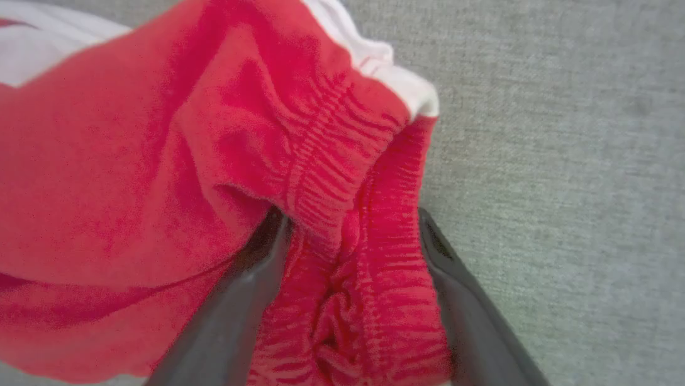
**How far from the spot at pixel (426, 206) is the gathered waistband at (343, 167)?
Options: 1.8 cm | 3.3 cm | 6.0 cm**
3.3 cm

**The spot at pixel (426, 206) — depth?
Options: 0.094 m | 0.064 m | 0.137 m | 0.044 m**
0.094 m

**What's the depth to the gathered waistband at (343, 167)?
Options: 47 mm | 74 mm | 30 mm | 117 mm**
74 mm

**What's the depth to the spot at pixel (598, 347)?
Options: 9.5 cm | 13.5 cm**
9.5 cm

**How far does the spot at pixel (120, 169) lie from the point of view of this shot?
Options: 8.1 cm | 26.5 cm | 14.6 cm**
8.1 cm

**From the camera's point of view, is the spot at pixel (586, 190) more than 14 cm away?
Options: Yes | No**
No

